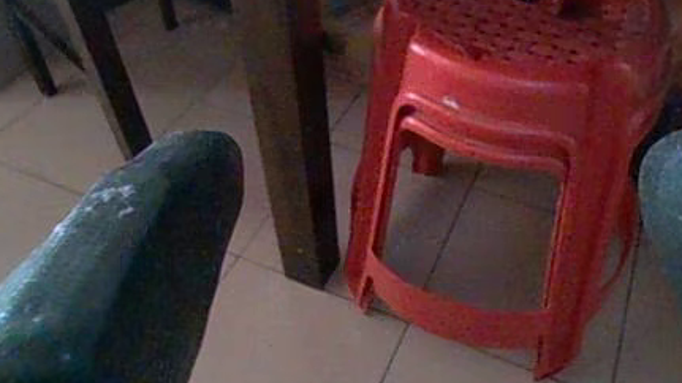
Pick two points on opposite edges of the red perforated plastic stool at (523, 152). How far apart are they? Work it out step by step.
Real size ≈ 27.3 cm
Endpoints: (367, 120), (629, 175)
Apparent size = √((629 − 367)² + (175 − 120)²) = 268 px
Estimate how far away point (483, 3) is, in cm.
63.4
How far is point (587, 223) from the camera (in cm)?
66.0
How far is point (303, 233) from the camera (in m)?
0.848
